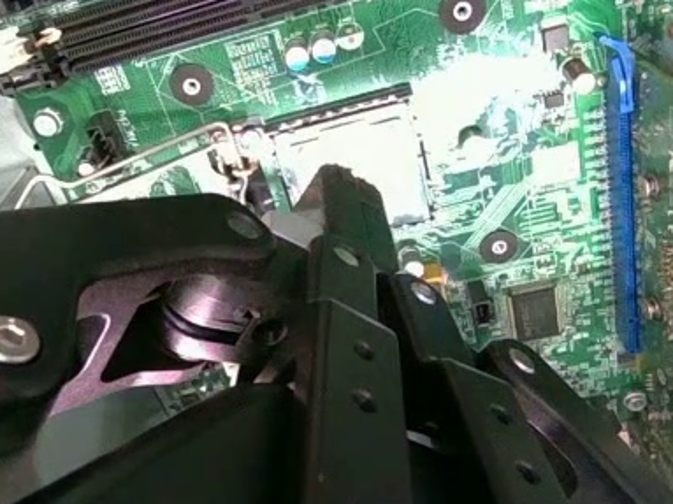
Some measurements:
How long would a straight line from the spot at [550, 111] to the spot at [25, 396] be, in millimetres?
Around 170 millimetres, point to point.

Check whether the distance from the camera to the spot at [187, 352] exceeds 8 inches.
No.

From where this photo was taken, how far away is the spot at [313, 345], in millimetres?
Maybe 90 millimetres.

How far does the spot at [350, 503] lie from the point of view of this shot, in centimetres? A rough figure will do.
Maybe 7 centimetres.

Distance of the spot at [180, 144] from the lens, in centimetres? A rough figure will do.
Depth: 20 centimetres.

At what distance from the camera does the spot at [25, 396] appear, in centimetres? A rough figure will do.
Roughly 7 centimetres from the viewpoint.

